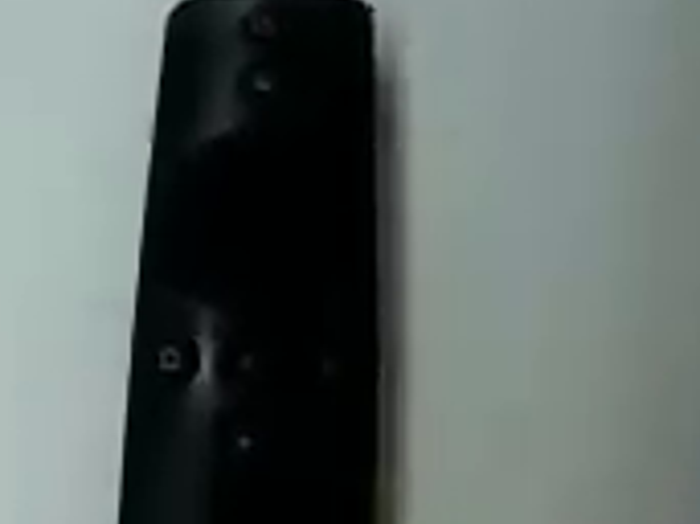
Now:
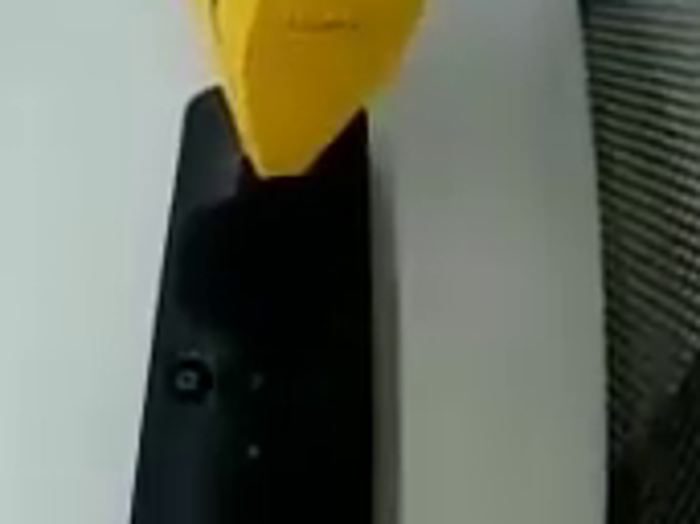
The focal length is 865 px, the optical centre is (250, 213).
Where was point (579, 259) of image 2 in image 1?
[675, 175]
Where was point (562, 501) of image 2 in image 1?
[643, 448]
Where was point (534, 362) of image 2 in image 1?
[623, 292]
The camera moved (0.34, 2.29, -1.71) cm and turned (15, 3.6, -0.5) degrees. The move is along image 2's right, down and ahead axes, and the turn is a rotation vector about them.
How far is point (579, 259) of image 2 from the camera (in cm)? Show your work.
Match in image 1: (675, 175)
Lens distortion: too large to triangulate
Depth by eye ≈ 16.5 cm
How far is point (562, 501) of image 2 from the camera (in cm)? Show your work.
Match in image 1: (643, 448)
Lens distortion: too large to triangulate
Depth by eye ≈ 13.6 cm
